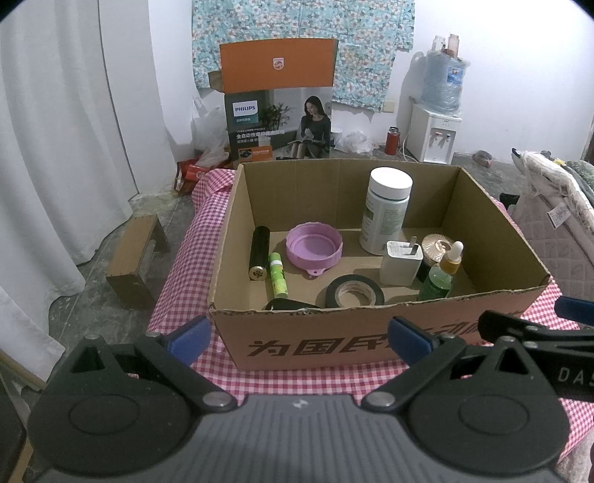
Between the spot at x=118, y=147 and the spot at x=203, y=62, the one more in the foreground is the spot at x=118, y=147.
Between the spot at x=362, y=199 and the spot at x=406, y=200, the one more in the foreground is the spot at x=406, y=200.
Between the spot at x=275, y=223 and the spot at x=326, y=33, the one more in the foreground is the spot at x=275, y=223.
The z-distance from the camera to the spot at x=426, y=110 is 139 cm.
